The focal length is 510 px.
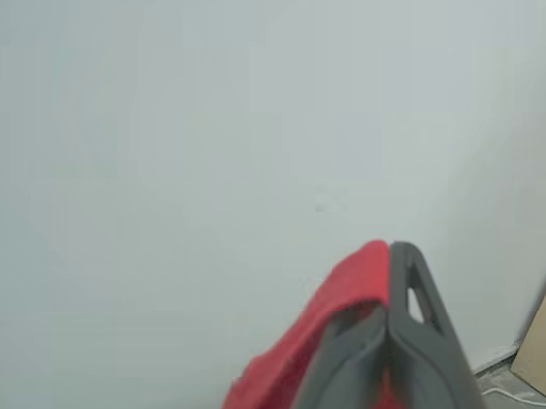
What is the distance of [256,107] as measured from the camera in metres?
0.527

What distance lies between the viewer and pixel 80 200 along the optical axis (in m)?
0.467

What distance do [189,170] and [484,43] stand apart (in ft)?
1.522

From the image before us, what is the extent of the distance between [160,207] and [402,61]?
1.098 ft

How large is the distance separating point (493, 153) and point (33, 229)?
26.85 inches

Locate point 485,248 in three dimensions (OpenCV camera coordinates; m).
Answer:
(0.413, 0.087, 0.943)

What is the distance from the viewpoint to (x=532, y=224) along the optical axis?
1.027 meters

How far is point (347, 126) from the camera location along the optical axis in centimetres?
60.9

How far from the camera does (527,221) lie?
1.010m

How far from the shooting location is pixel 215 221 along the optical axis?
0.555m

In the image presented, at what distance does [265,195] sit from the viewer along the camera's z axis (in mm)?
579

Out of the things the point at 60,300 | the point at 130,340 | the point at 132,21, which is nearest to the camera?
the point at 132,21

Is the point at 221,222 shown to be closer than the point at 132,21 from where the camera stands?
No

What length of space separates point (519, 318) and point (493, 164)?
587 millimetres

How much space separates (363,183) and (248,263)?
0.184m

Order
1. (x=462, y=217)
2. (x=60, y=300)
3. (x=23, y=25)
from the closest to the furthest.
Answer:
(x=23, y=25) < (x=60, y=300) < (x=462, y=217)

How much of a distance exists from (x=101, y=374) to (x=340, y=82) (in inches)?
15.68

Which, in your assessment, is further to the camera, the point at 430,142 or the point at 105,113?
the point at 430,142

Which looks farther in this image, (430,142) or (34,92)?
(430,142)

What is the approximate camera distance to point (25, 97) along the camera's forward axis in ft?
1.348

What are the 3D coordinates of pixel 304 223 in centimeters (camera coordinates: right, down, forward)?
(3.8, 2.3, 63.6)

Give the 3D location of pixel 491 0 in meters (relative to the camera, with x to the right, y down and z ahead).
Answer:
(0.300, -0.287, 0.662)

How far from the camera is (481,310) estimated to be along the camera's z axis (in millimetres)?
1067
